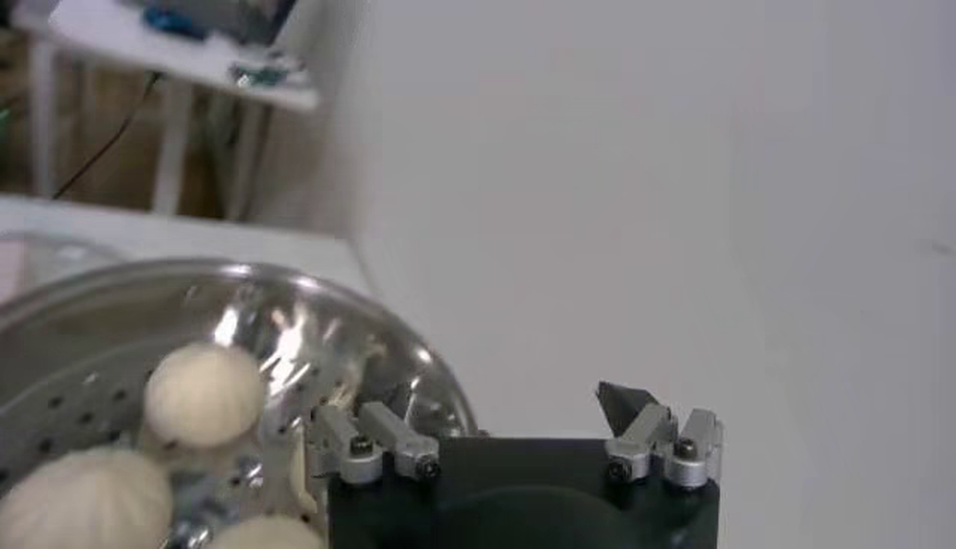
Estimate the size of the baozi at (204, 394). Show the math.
True size ≈ 6.8 cm
Endpoints: (192, 447), (216, 345)
Size in the image = √((216 - 192)² + (447 - 345)²) = 105 px
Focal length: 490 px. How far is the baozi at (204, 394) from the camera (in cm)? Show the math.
Depth = focal length · true size / size in the image = 490 · 6.8 / 105 = 31.7 cm
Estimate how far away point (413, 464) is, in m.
0.14
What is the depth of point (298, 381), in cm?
40.8
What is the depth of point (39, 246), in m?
0.58
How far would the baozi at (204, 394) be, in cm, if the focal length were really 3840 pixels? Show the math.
Depth = focal length · true size / size in the image = 3840 · 6.8 / 105 = 248.7 cm
